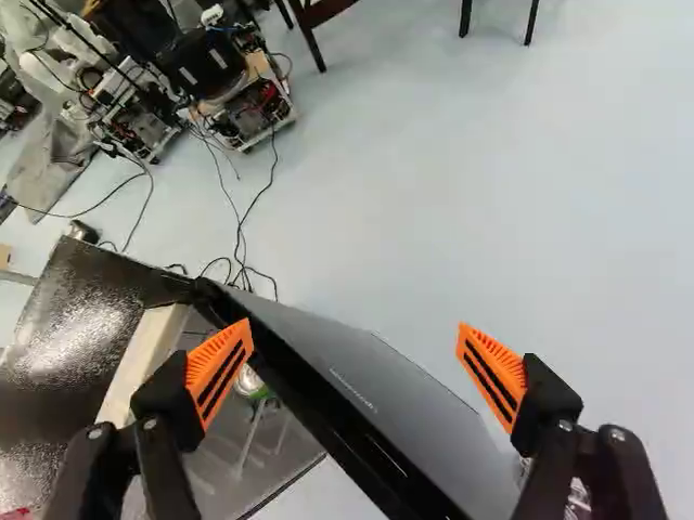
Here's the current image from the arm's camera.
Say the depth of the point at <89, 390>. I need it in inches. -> Approx. 13.1 in.
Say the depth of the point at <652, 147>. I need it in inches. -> Approx. 36.2 in.
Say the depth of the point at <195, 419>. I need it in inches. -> Approx. 4.6 in.
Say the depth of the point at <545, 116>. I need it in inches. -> Approx. 43.0 in.
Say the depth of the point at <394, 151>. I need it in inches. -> Approx. 50.7 in.
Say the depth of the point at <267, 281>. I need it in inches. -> Approx. 51.0 in.
